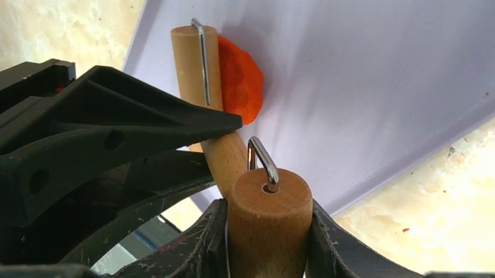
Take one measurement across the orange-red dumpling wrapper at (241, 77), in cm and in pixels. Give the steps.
Real size ≈ 5.5 cm
Endpoints: (240, 48), (245, 125)
Apparent size = √((245 − 240)² + (125 − 48)²) = 77 px
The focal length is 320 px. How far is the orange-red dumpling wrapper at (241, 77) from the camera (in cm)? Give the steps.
Depth = focal length × real size ÷ apparent size = 320 × 5.5 ÷ 77 = 22.9 cm
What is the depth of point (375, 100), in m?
0.200
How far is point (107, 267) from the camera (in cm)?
53.0
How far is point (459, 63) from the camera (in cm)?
16.9
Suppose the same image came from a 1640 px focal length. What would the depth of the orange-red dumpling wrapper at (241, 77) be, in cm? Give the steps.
Depth = focal length × real size ÷ apparent size = 1640 × 5.5 ÷ 77 = 117.1 cm
